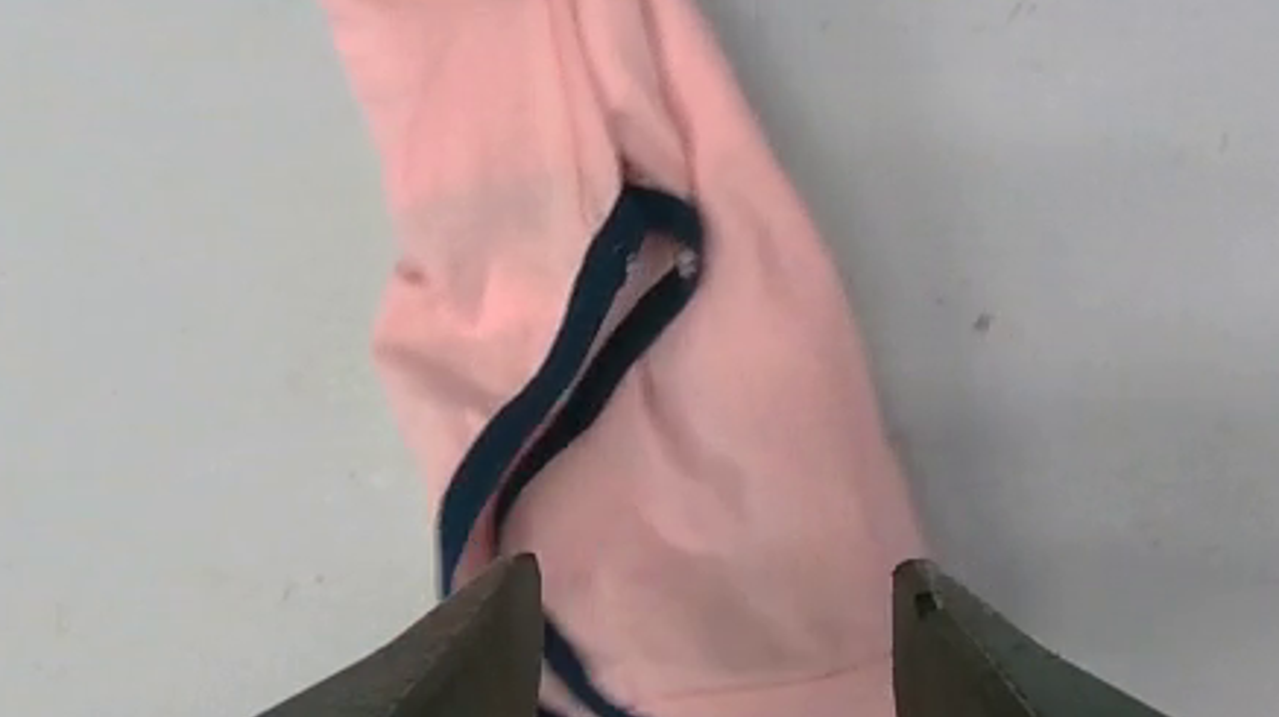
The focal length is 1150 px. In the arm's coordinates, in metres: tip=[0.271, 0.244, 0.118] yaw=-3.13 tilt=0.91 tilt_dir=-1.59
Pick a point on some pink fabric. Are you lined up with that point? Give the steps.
Pink fabric: pixel (718, 537)
Going straight down, the gripper lands at: (704, 544)
Offset right in the image: about 0.003 m
Offset up in the image: about 0.001 m
Image right, in the arm's axes = (cos(yaw), sin(yaw)) = (cos(-3.13), sin(-3.13)) = (-1.000, -0.012)
Image up, in the arm's axes = (-sin(yaw), cos(yaw)) = (0.012, -1.000)
Move = offset right * image right + offset up * image up = 0.003 * (-1.000, -0.012) + 0.001 * (0.012, -1.000) = (-0.003, -0.001) m
Goal = tip + move = (0.271, 0.244) + (-0.003, -0.001) = (0.268, 0.243) m
Length of the move = sqrt((-0.003)^2 + (-0.001)^2) = 0.003 m
Lined up (within 0.02 m)? 0.003 < 0.02, so yes
